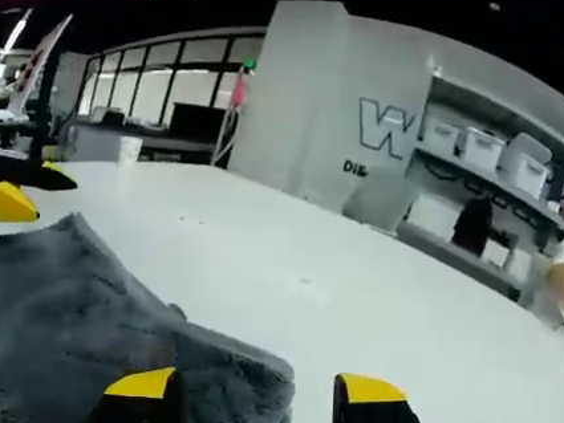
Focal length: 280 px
> Give the depth of the surface at (470, 374) relative to the camera.
0.25 meters or so.
> dist the surface at (285, 11) to the surface at (441, 245)?
The distance is about 2.70 meters.
> What is the direct line distance between the surface at (285, 387) and the surface at (63, 57)?
Straight line: 6.16 meters.
> Estimate the camera's range to the surface at (441, 245).
About 1.74 meters from the camera.
> For this image, determine the depth of the surface at (285, 11).
About 2.48 meters from the camera.
> Estimate how far the surface at (470, 374) lies from the surface at (226, 70) in the physical scene.
It's about 4.08 meters.
